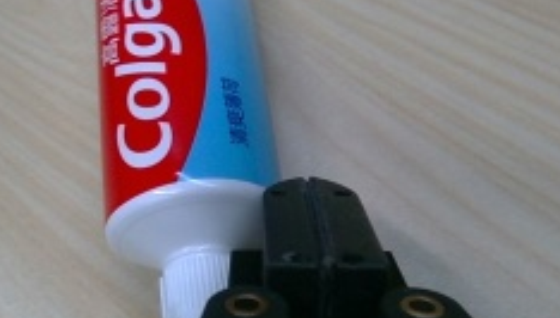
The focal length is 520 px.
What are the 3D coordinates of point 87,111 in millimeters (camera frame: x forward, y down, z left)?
(148, -14, 56)

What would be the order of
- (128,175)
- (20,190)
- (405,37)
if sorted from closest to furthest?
(128,175) → (20,190) → (405,37)

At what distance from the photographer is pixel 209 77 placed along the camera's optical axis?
121 mm

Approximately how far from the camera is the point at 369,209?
0.429 ft

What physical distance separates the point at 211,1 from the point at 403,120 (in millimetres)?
59

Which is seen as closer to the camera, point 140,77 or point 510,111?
point 140,77

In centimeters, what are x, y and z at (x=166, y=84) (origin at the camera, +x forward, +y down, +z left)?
(11.9, -1.7, 2.6)

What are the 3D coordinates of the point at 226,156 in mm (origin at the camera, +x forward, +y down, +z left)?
(91, 0, 10)

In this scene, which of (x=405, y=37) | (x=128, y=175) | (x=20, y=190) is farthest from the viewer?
(x=405, y=37)

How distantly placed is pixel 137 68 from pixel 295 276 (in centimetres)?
7.0

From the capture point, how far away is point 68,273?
0.125 meters

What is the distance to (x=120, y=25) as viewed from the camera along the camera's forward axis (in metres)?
0.127

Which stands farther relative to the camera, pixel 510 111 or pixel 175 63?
pixel 510 111

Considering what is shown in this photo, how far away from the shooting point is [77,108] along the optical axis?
0.149 m

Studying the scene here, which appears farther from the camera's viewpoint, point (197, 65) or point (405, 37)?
point (405, 37)

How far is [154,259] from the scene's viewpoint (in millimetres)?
91

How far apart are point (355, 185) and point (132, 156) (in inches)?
2.21

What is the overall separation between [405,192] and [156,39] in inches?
2.83

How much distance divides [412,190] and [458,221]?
0.013 m

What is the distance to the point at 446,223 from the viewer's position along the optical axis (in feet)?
0.421

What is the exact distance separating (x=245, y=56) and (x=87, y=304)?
0.070 m

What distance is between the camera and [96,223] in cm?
13.1

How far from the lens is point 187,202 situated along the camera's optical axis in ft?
0.302
